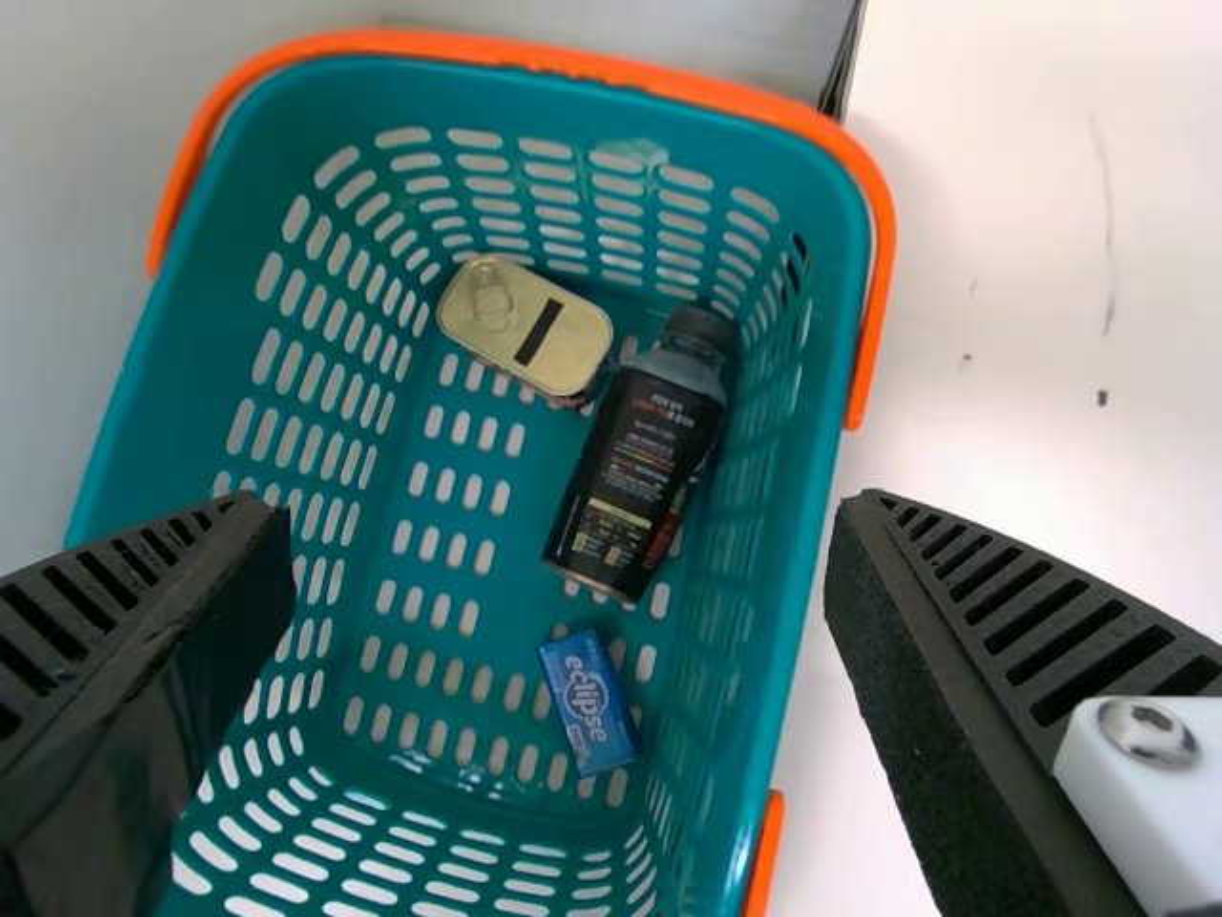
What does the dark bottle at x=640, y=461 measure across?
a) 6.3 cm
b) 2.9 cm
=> a
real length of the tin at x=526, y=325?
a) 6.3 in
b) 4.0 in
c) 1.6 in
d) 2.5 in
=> b
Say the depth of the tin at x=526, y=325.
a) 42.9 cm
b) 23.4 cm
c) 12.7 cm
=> a
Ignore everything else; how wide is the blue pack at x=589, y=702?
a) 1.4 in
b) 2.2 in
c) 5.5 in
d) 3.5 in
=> a
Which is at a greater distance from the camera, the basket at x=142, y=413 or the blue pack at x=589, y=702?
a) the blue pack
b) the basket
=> a
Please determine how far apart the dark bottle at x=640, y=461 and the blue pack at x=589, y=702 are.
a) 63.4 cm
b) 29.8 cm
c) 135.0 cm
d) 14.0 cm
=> d
